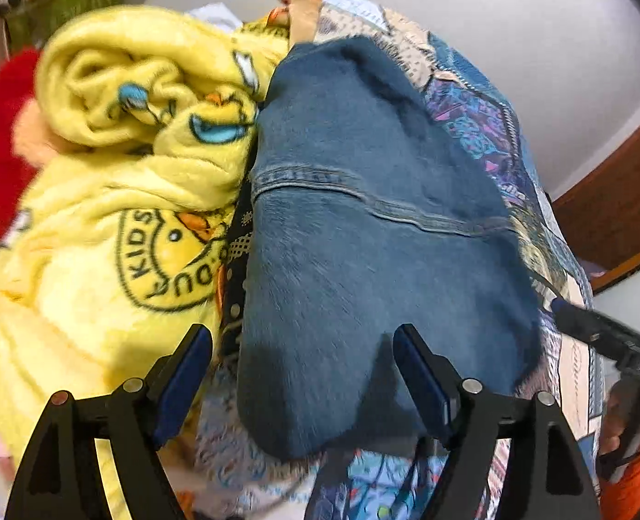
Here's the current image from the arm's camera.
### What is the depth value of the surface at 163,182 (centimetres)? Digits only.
16.9

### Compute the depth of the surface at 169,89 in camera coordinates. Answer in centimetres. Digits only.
15.6

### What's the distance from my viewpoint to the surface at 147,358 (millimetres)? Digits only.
143

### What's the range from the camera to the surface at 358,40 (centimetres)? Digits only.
17.1

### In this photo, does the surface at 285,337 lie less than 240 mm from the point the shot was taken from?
yes

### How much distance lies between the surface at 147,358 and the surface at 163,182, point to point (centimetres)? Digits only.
11.9

